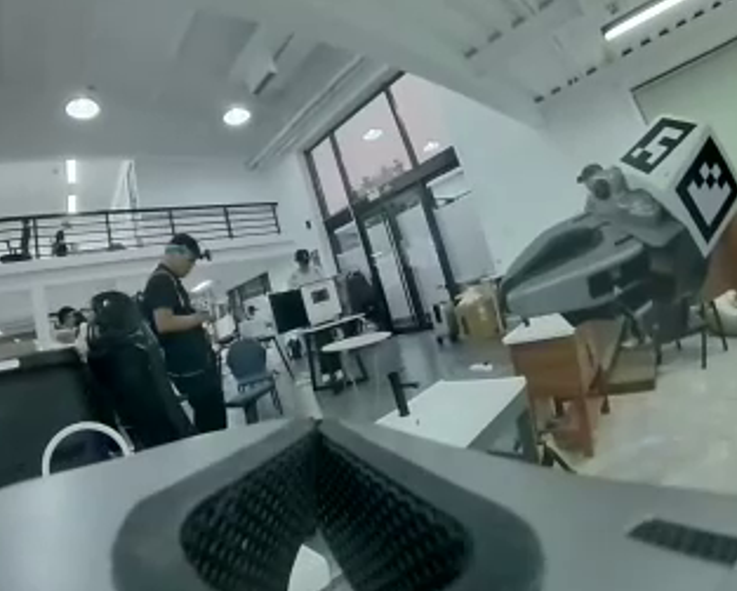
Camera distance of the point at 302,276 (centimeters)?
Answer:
441.1
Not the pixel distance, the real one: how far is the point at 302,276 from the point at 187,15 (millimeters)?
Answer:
3678
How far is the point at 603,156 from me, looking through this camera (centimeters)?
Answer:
360.5
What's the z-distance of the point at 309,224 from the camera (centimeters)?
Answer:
699.4
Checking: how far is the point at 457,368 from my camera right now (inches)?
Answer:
141.2
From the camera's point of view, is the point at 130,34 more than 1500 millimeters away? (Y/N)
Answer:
Y
